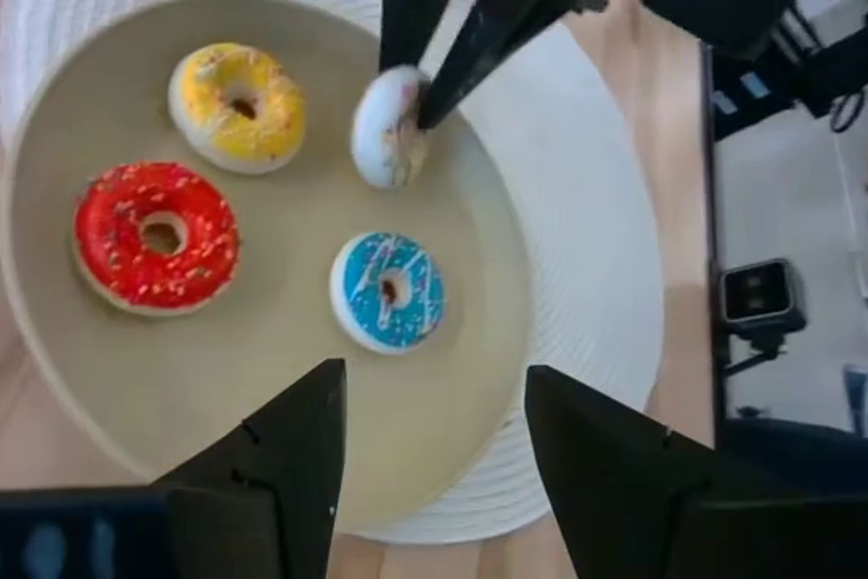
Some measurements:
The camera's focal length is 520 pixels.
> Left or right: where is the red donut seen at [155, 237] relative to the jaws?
Left
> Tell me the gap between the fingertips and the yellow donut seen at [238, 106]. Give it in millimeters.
~140 millimeters
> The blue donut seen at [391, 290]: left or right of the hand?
Left
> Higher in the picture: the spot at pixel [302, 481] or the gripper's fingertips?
The gripper's fingertips
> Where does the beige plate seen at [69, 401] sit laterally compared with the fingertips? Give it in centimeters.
9.3 centimeters left
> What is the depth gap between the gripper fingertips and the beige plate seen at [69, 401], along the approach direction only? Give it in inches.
~0.6 inches
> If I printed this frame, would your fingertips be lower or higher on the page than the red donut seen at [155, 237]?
Lower
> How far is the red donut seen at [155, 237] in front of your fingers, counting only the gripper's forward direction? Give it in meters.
~0.061 meters
